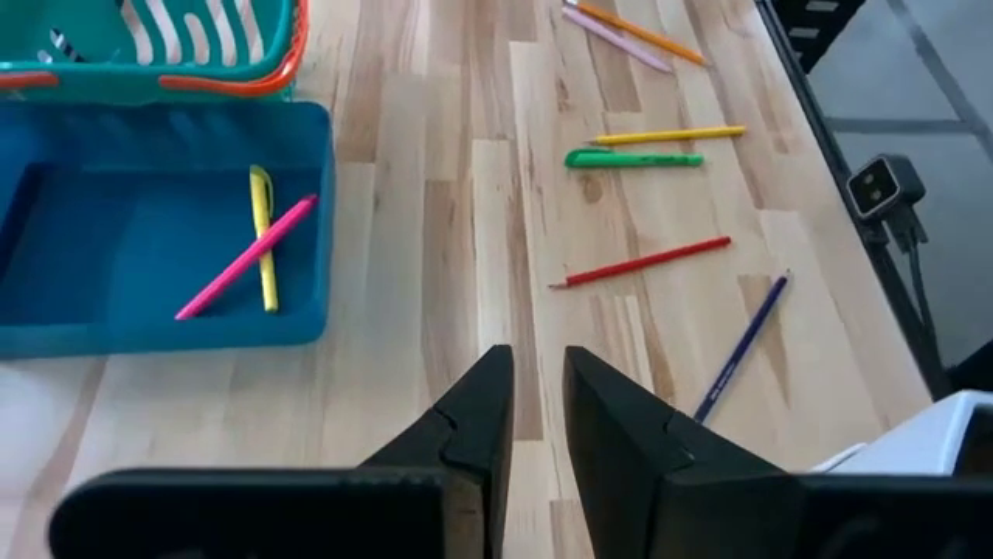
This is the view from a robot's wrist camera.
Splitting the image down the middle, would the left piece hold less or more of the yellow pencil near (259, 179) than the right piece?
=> more
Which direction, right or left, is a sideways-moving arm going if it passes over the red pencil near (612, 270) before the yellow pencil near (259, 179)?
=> left
